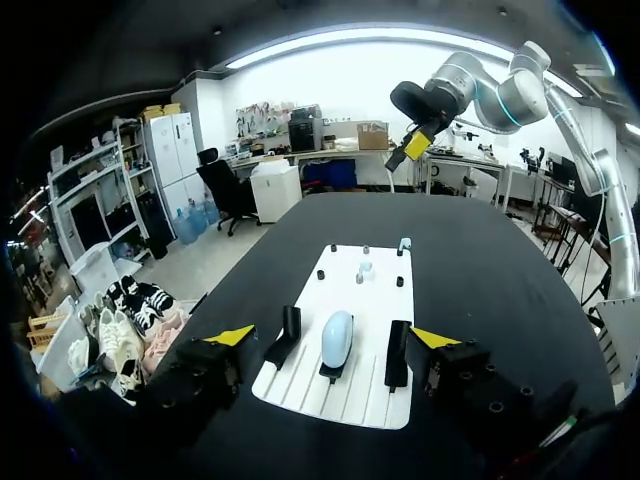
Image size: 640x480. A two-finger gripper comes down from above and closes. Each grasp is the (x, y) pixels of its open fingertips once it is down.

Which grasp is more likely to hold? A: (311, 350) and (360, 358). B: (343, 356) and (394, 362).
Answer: A

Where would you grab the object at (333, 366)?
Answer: [[316, 344], [359, 352]]

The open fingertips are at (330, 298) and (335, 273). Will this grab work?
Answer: No

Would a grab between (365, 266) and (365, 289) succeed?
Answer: Yes

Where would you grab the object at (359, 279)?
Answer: [[347, 286], [380, 269]]

